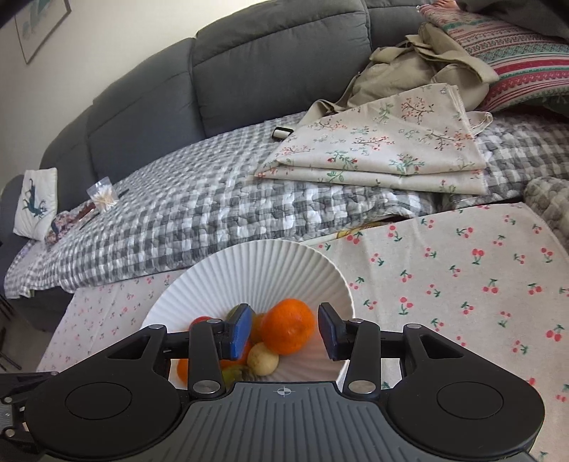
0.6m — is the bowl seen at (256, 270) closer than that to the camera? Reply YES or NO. YES
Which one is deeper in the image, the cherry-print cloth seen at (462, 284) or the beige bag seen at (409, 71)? the beige bag
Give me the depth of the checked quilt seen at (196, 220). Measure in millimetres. 369mm
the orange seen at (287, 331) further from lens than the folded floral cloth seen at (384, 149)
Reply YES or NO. NO
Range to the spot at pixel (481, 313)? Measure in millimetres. 170mm
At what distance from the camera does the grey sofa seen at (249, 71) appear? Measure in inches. 25.5in
